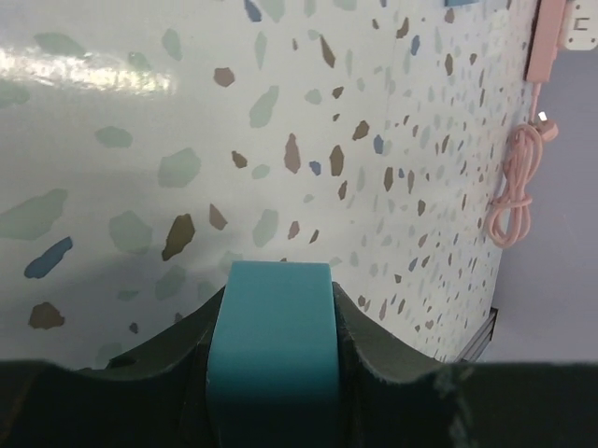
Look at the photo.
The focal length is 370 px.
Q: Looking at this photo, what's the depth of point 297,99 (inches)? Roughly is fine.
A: roughly 7 in
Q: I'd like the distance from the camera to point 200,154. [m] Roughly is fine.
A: roughly 0.15 m
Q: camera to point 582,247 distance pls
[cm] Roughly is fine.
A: roughly 64 cm
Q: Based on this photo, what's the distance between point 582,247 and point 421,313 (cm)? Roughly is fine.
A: roughly 43 cm
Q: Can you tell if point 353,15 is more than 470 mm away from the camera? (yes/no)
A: no
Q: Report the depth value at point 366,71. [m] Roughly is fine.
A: roughly 0.23 m
